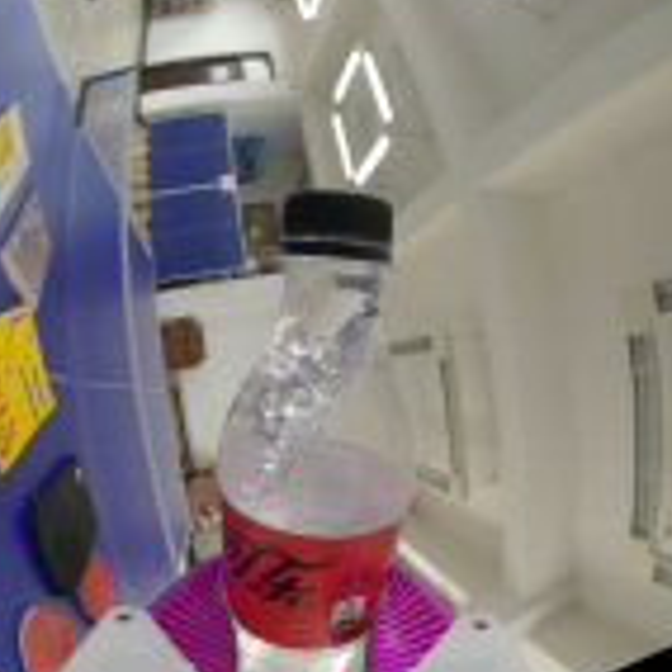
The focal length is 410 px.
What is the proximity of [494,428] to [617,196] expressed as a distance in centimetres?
252.1

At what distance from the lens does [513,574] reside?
2828 millimetres

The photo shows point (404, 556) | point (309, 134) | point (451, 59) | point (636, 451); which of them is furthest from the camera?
point (309, 134)

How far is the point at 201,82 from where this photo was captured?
657.4 centimetres

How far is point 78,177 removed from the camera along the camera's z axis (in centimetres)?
92.0

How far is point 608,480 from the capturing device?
252.0cm

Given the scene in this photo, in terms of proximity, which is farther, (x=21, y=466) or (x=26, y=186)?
(x=26, y=186)

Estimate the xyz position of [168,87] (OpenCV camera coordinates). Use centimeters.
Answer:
(-304.4, -493.3, 640.3)

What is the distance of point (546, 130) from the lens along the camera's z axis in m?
2.152

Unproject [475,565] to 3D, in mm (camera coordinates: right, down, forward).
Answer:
(1687, 2586, 4075)

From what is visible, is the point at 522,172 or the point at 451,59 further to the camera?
the point at 451,59

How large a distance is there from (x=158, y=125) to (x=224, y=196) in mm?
1943

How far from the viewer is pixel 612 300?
8.119 ft

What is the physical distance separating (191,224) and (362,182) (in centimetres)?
260.5

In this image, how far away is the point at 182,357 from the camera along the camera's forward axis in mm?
5489

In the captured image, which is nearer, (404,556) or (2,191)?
(2,191)

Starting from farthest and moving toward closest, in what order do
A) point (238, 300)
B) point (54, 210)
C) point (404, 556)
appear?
point (238, 300) > point (404, 556) > point (54, 210)

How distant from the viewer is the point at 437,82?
3186 millimetres

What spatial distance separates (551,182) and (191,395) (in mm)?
5359

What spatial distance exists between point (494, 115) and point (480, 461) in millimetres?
3430

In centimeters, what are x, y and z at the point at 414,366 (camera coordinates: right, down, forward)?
(108.5, 40.5, 566.5)

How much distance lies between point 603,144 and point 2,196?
3038 millimetres

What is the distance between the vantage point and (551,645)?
2213 mm
